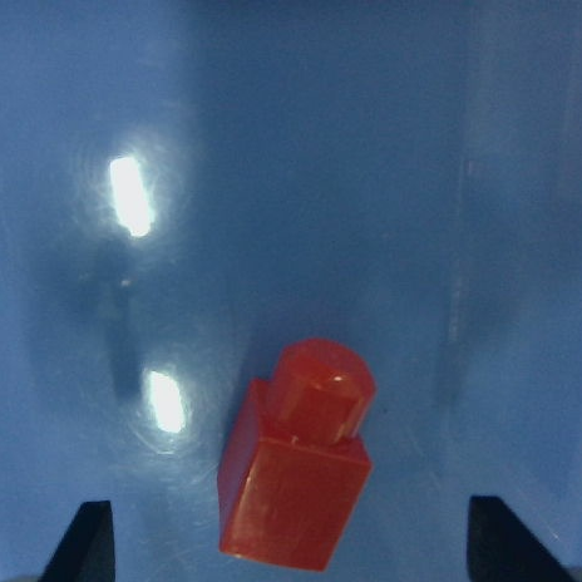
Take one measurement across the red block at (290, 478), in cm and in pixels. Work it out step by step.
True size: about 6.3 cm
Edges: (259, 561), (341, 347)
Apparent size = sqrt((341 - 259)^2 + (561 - 347)^2) = 229 px
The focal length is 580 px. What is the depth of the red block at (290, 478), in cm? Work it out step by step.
Depth = focal length * true size / apparent size = 580 * 6.3 / 229 = 16.0 cm
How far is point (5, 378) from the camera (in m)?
0.167
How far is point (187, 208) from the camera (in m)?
0.152
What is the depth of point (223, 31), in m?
0.136
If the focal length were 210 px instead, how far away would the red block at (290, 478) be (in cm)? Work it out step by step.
Depth = focal length * true size / apparent size = 210 * 6.3 / 229 = 5.8 cm
